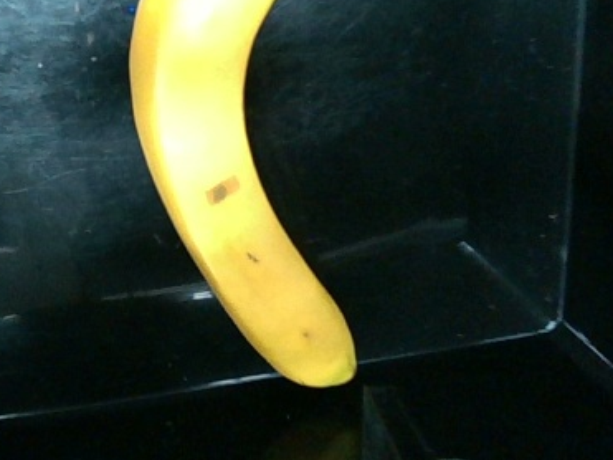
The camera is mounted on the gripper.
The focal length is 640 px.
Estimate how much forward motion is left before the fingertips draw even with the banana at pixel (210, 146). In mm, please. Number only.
49
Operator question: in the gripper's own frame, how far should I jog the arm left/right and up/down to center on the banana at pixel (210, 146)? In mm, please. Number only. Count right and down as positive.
8, -63
